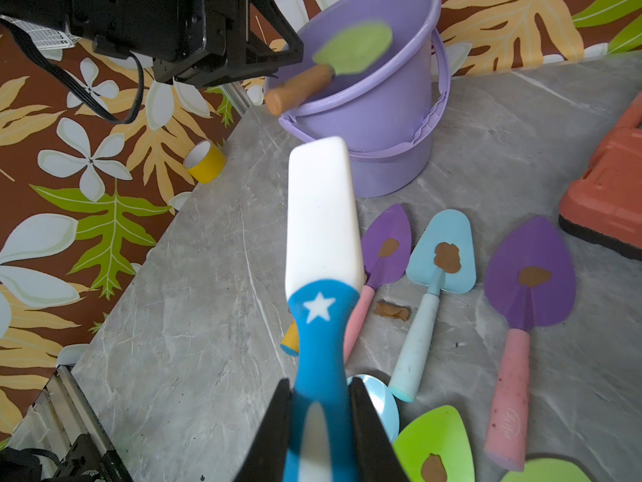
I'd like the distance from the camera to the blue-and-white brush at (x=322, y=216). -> 126 mm or so.
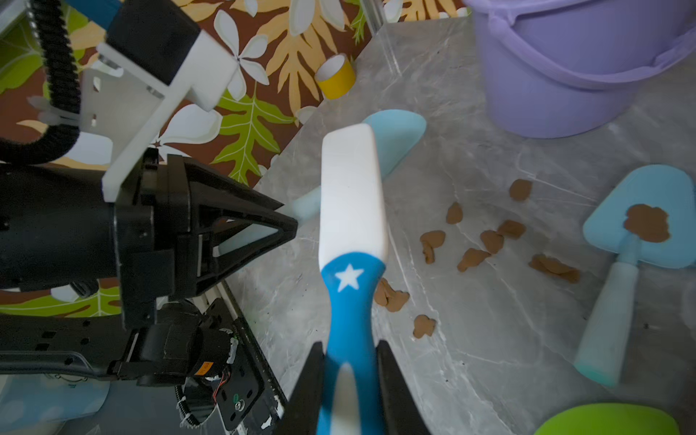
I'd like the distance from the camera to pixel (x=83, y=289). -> 130 mm or so.
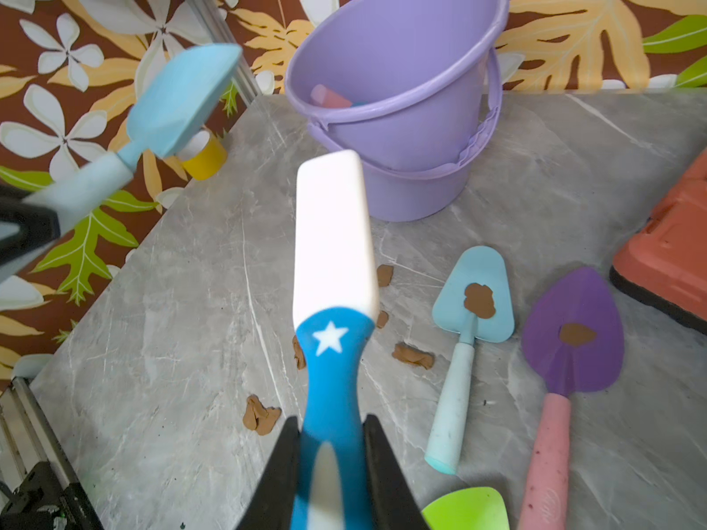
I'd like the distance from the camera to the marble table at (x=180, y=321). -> 429 mm or so.
